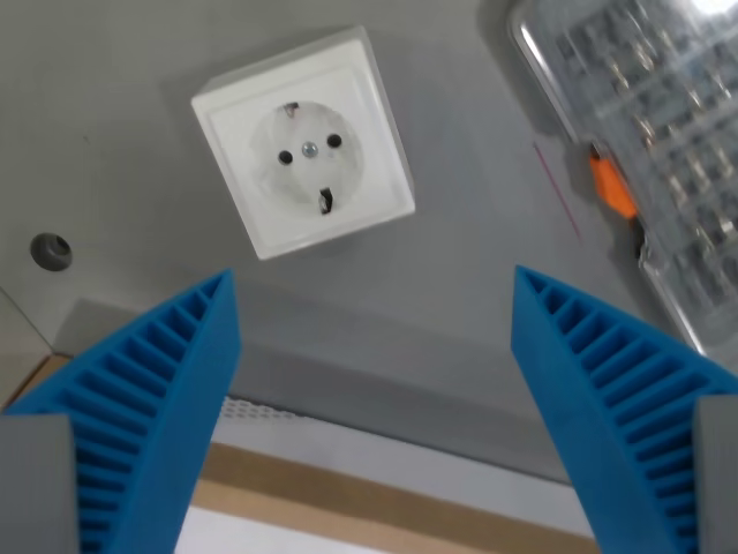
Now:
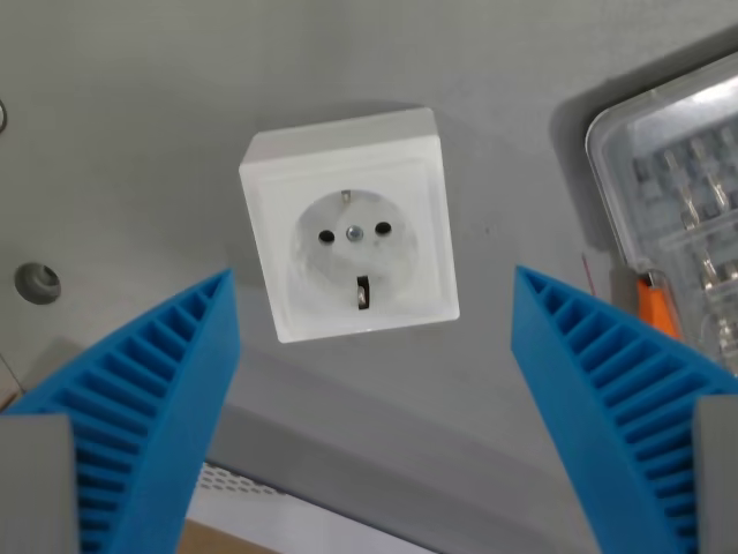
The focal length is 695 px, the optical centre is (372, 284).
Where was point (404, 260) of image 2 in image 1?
[354, 163]
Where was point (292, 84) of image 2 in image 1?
[235, 28]
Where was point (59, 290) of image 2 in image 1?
[70, 257]
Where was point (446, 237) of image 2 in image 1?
[386, 133]
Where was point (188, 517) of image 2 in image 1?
[215, 440]
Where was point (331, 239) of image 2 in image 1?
[290, 159]
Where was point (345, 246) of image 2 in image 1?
[303, 163]
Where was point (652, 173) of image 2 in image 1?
[575, 48]
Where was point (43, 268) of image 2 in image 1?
[55, 238]
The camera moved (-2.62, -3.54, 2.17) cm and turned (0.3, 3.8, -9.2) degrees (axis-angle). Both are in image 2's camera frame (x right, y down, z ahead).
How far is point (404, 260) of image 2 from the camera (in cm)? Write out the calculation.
Match in image 1: (354, 163)
Lens distortion: small
Without the rotation = (354, 163) rotated by (-0.3, -3.8, 9.2) degrees = (327, 161)
Shift in y = 161 - 260 = -99 px
Pixels from centre = 161 - 284 = -123 px
Depth = (focal length * move down - pixels from centre * move ahead) / shift = (695 * (-3.54) - (-123) * 2.17) / (-99) = (-2460.3 - (-266.91)) / (-99) = -2193.39 / (-99) = 22.2 cm
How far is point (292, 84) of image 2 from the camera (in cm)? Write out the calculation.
Match in image 1: (235, 28)
Lens distortion: small
Without the rotation = (235, 28) rotated by (-0.3, -3.8, 9.2) degrees = (230, 6)
Shift in y = 6 - 84 = -78 px
Pixels from centre = 6 - 284 = -278 px
Depth = (focal length * move down - pixels from centre * move ahead) / shift = (695 * (-3.54) - (-278) * 2.17) / (-78) = (-2460.3 - (-603.26)) / (-78) = -1857.04 / (-78) = 23.8 cm
